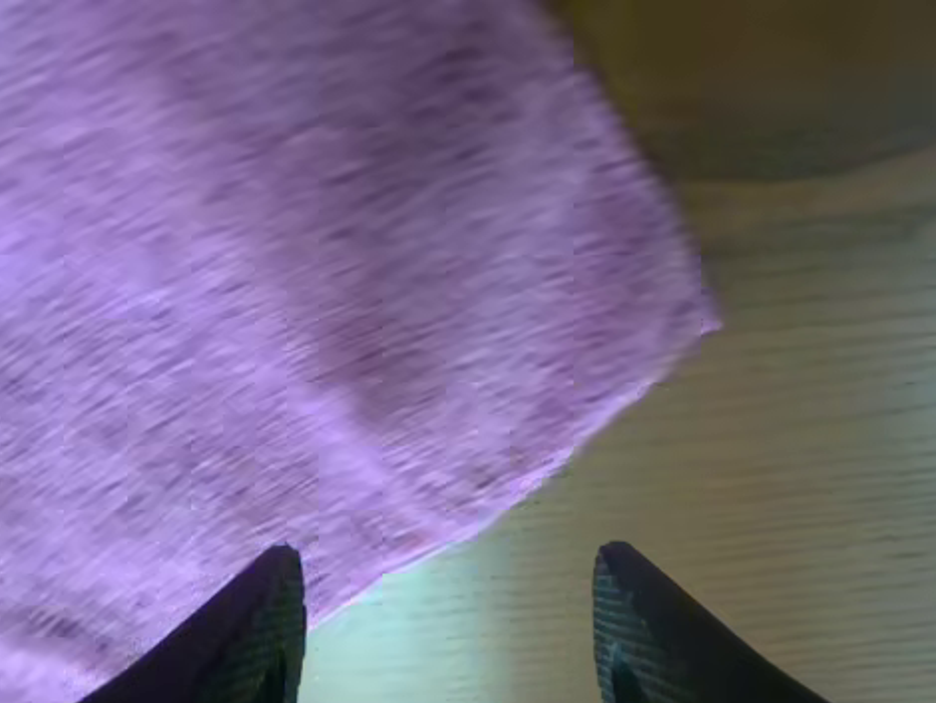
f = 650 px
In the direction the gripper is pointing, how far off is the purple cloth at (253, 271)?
It's 3.4 cm.
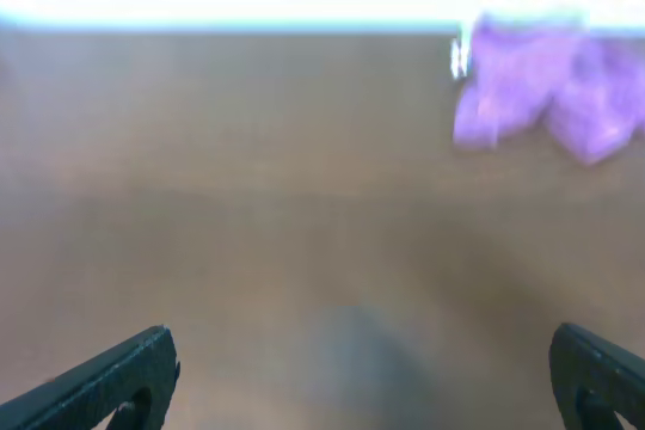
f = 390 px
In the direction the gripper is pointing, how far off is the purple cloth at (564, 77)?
It's 33.7 cm.
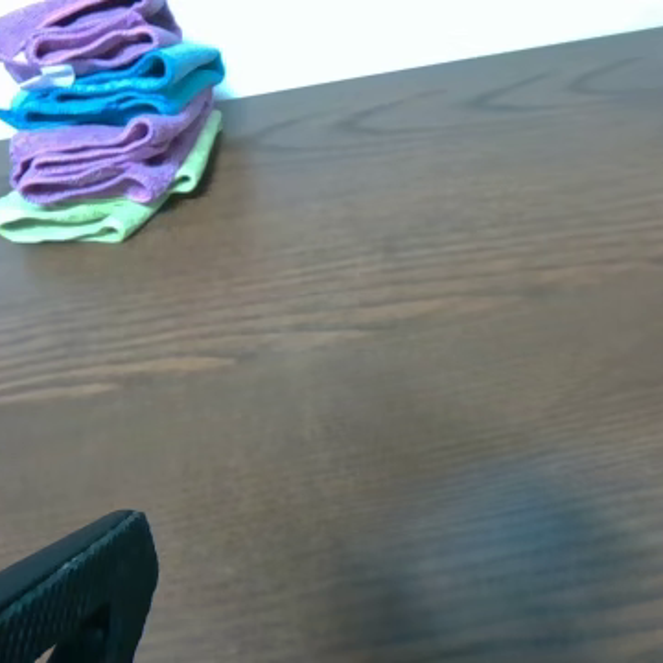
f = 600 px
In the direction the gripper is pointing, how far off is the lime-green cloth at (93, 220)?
It's 32.3 cm.
